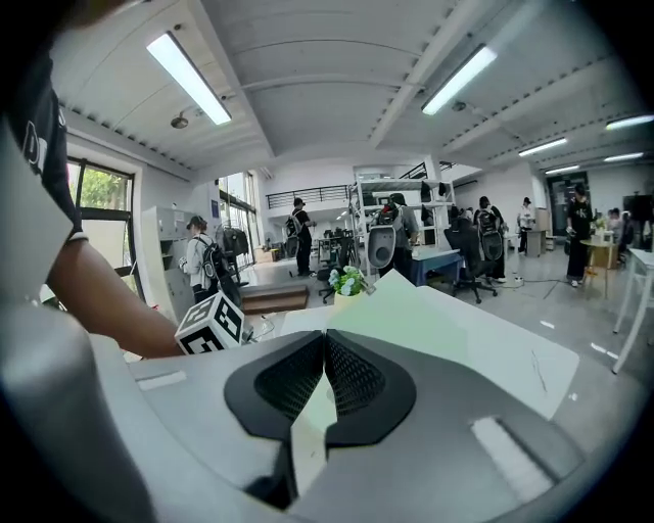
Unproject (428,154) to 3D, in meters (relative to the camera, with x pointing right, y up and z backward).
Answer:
(2.284, 2.292, -2.762)

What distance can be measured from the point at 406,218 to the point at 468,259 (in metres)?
1.017

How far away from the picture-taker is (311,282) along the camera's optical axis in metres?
3.214

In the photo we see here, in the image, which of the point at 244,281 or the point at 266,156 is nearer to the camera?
the point at 266,156

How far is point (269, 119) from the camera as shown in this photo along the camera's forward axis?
1.698 m

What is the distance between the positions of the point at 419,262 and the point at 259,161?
311.9cm

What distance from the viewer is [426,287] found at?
691 mm

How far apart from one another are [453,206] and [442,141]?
5.392 ft

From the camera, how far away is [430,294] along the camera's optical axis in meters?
0.612

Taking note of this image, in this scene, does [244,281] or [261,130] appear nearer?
[261,130]

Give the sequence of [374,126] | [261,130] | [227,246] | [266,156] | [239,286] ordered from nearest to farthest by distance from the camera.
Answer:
[261,130]
[374,126]
[266,156]
[239,286]
[227,246]

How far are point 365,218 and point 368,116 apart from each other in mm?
1681

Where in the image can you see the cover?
(410, 316)

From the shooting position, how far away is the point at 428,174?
9.713ft

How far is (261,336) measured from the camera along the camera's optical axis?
1654 millimetres

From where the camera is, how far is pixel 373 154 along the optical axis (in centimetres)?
275.9

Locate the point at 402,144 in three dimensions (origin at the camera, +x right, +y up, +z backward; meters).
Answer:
(1.576, 2.364, -2.675)

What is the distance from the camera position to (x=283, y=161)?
2.597 meters
